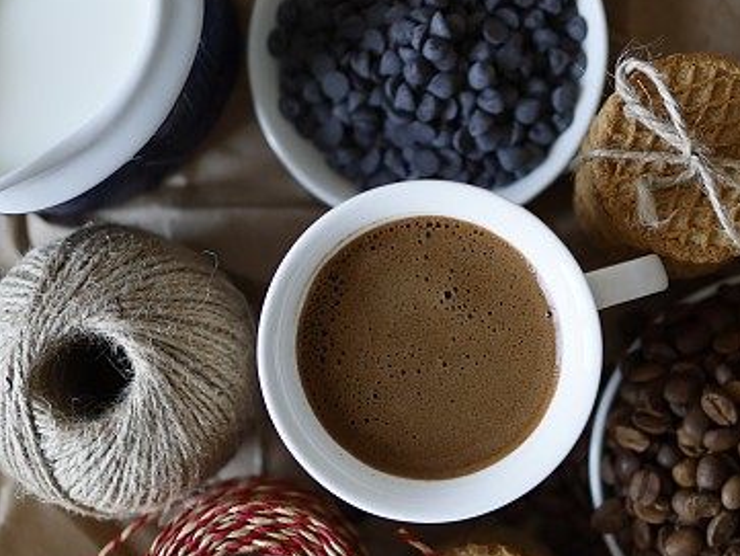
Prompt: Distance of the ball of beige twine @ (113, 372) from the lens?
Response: 0.603 meters.

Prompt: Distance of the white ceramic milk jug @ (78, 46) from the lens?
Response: 0.573 meters.

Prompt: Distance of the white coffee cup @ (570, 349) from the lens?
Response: 0.569 meters.

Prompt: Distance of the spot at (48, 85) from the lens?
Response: 0.572 meters.

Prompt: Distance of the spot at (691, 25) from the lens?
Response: 0.639 meters.

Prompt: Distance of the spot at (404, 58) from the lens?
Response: 0.597 meters.

